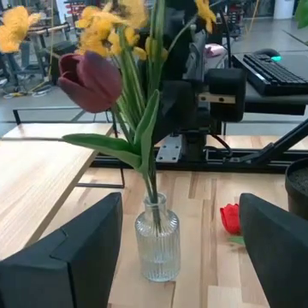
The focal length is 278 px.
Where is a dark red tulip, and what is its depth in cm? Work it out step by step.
Position in the image: (90, 81)
Edge pixels: (71, 100), (105, 58)
Size in pixels = sqrt((105 - 71)^2 + (100 - 58)^2) = 54 px
Real size: about 4.3 cm
Distance = focal length * real size / size in pixels = 278 * 4.3 / 54 = 22.1 cm
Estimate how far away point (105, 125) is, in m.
0.506
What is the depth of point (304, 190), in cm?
40.2
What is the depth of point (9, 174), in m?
0.387
